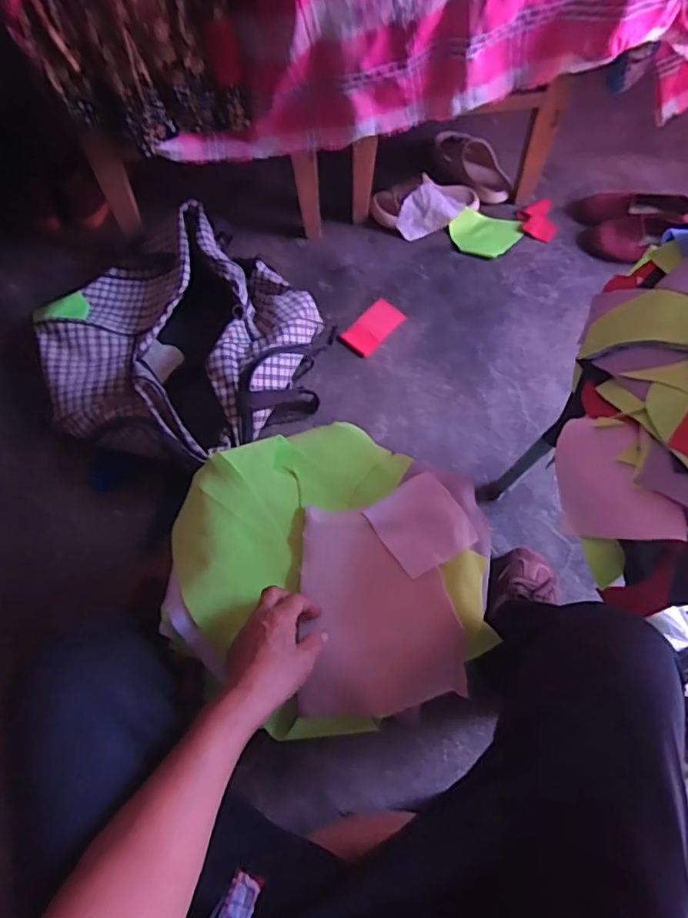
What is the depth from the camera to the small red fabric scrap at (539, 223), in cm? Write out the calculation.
Edge pixels: (537, 201), (546, 243)
True size across the line of sight ≈ 8.4 cm
Size in the image = √((546 − 537)² + (243 − 201)²) = 43 px
Focal length ≈ 570 px
Depth = focal length × true size / size in the image = 570 × 8.4 / 43 = 111.3 cm
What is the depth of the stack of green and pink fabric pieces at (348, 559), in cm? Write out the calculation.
Edge pixels: (161, 631), (494, 631)
True size across the line of sight ≈ 34.3 cm
Size in the image = 494 − 161 = 333 px
Depth = focal length × true size / size in the image = 570 × 34.3 / 333 = 58.7 cm
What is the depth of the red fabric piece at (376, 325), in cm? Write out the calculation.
Edge pixels: (350, 349), (393, 306)
True size across the line of sight ≈ 10.7 cm
Size in the image = √((393 − 350)² + (349 − 306)²) = 61 px
Depth = focal length × true size / size in the image = 570 × 10.7 / 61 = 100.0 cm
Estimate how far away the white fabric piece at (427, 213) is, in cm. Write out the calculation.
Edge pixels: (444, 188), (401, 235)
True size across the line of sight ≈ 12.2 cm
Size in the image = √((444 − 401)² + (235 − 188)²) = 64 px
Depth = focal length × true size / size in the image = 570 × 12.2 / 64 = 108.7 cm
